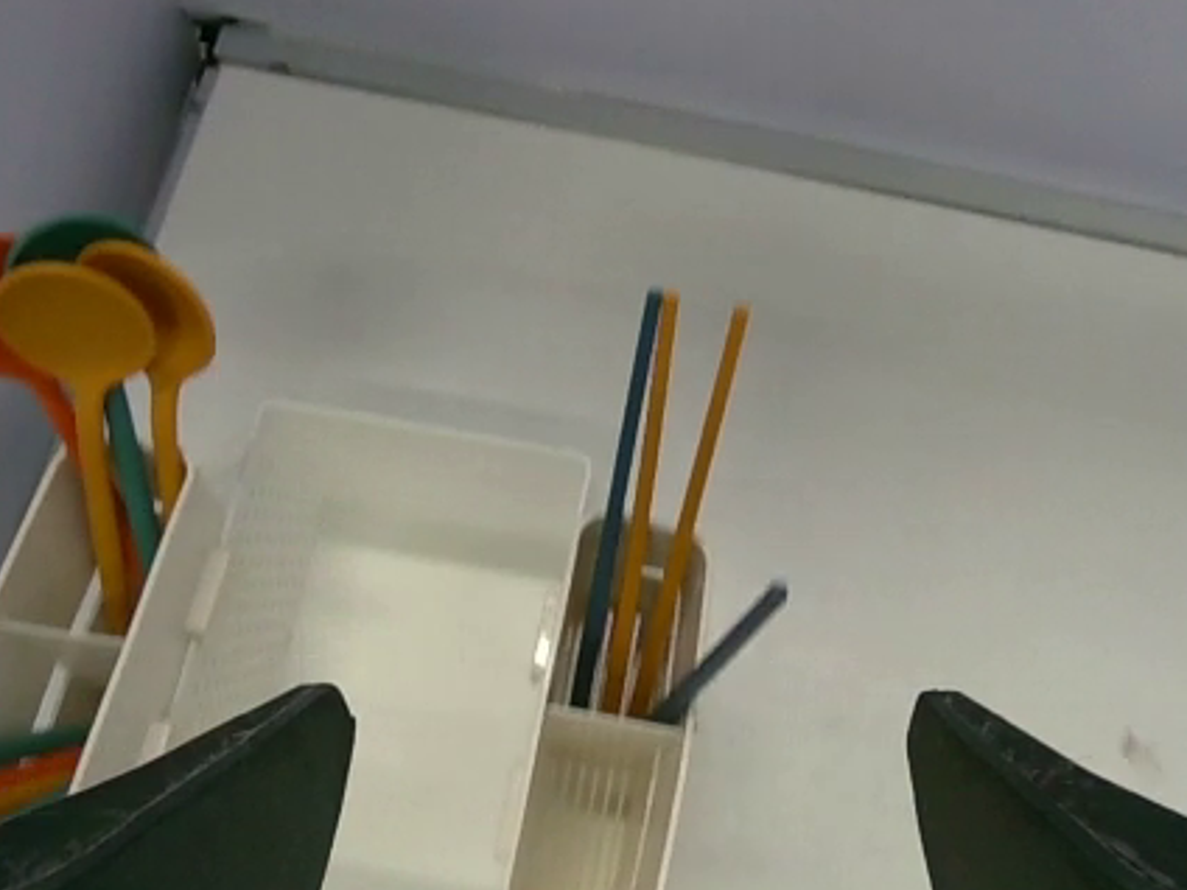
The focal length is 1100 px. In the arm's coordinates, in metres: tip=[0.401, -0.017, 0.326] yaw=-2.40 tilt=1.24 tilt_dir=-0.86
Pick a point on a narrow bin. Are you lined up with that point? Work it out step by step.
Narrow bin: at (600, 838)
Spot straight below the gripper: (585, 886)
Offset right in the image ≈ 0.005 m
Offset up in the image ≈ 0.017 m
Image right, in the arm's axes = (cos(yaw), sin(yaw)) = (cos(-2.40), sin(-2.40)) = (-0.737, -0.675)
Image up, in the arm's axes = (-sin(yaw), cos(yaw)) = (0.675, -0.737)
Move = offset right · image right + offset up · image up = 0.005 · (-0.737, -0.675) + 0.017 · (0.675, -0.737) = (0.008, -0.016) m
Goal = tip + move = (0.401, -0.017) + (0.008, -0.016) = (0.409, -0.033) m
Distance to move = √(0.008² + (-0.016)²) = 0.018 m
Lined up (within 0.02 m)? 0.018 < 0.02, so yes
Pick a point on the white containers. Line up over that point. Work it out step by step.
White containers: at (387, 709)
Spot straight below the gripper: (585, 886)
Offset right in the image ≈ -0.082 m
Offset up in the image ≈ 0.073 m
Image right, in the arm's axes = (cos(yaw), sin(yaw)) = (cos(-2.40), sin(-2.40)) = (-0.737, -0.675)
Image up, in the arm's axes = (-sin(yaw), cos(yaw)) = (0.675, -0.737)
Move = offset right · image right + offset up · image up = -0.082 · (-0.737, -0.675) + 0.073 · (0.675, -0.737) = (0.110, 0.002) m
Goal = tip + move = (0.401, -0.017) + (0.110, 0.002) = (0.511, -0.015) m
Distance to move = √(0.110² + 0.002²) = 0.110 m
Lined up already (within 0.02 m)? 0.110 ≥ 0.02, so no
